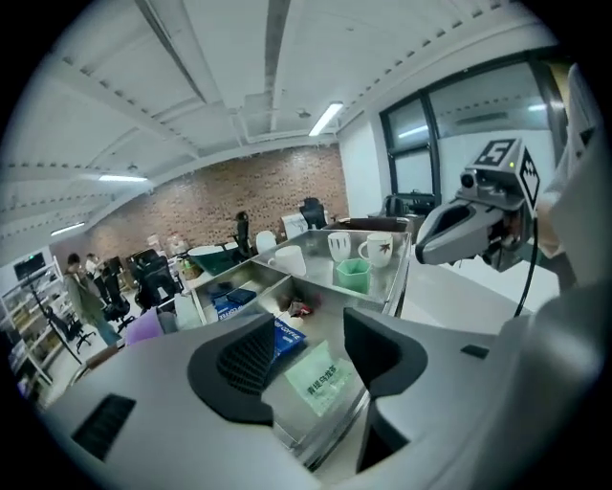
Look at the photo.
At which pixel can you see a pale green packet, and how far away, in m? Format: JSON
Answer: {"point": [317, 376], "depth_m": 0.17}
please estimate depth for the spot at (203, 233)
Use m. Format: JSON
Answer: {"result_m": 3.02}
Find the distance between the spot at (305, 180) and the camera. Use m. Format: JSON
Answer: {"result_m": 3.43}
